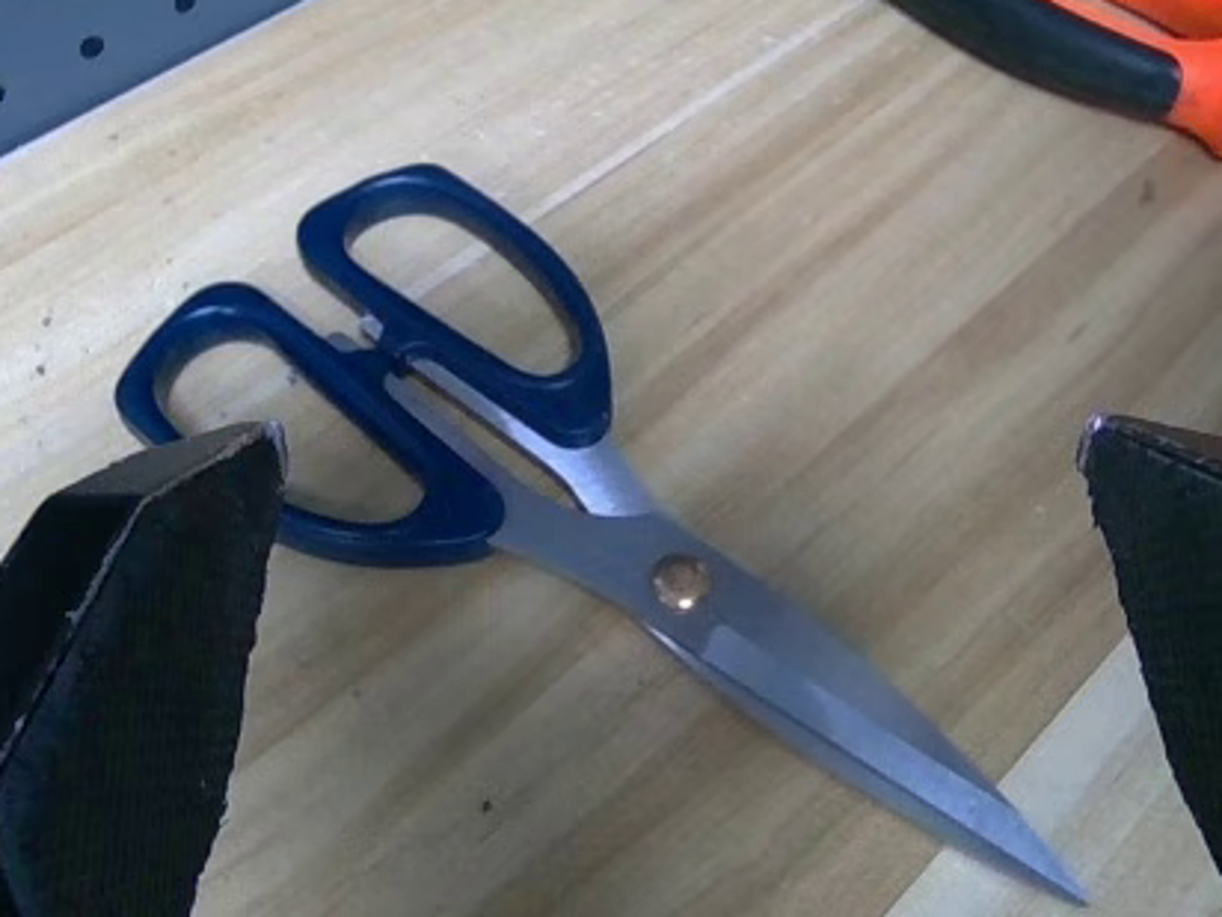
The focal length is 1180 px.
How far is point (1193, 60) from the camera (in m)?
0.247
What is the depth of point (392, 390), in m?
0.214
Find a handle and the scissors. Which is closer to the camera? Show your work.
Handle: at (562, 405), depth ≈ 20.9 cm
Scissors: at (734, 633), depth ≈ 18.2 cm
Depths: 18.2 < 20.9
Answer: scissors
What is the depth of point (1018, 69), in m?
0.265
